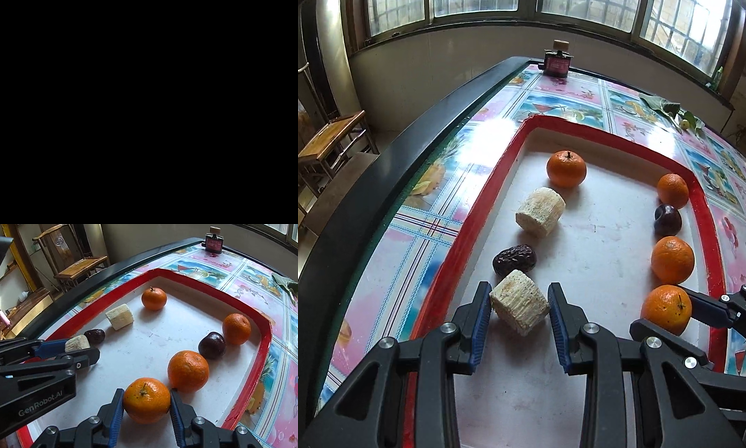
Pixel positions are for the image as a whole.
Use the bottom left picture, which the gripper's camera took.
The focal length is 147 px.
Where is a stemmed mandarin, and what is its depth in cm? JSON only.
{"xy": [147, 401], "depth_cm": 9.7}
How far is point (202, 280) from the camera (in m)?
0.244
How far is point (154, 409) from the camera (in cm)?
9.7
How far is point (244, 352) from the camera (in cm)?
14.8
